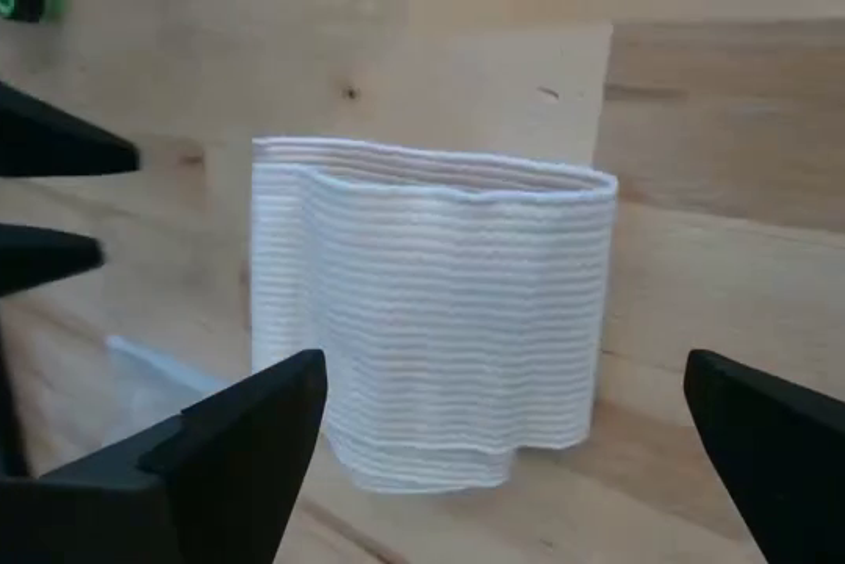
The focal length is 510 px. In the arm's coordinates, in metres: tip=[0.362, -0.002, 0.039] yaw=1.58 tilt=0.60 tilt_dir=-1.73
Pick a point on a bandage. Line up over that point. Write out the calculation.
Bandage: at (431, 306)
Going straight down, the gripper lands at: (557, 335)
Gap right in the picture ≈ -0.028 m
Gap up in the picture ≈ 0.007 m
Picture right, in the arm's axes = (cos(yaw), sin(yaw)) = (cos(1.58), sin(1.58)) = (-0.009, 1.000)
Picture up, in the arm's axes = (-sin(yaw), cos(yaw)) = (-1.000, -0.009)
Move = gap right × picture right + gap up × picture up = -0.028 × (-0.009, 1.000) + 0.007 × (-1.000, -0.009) = (-0.007, -0.028) m
New position = tip + move = (0.362, -0.002) + (-0.007, -0.028) = (0.355, -0.030) m
Distance to move = √((-0.007)² + (-0.028)²) = 0.029 m
Already lined up (within 0.02 m)? 0.029 ≥ 0.02, so no
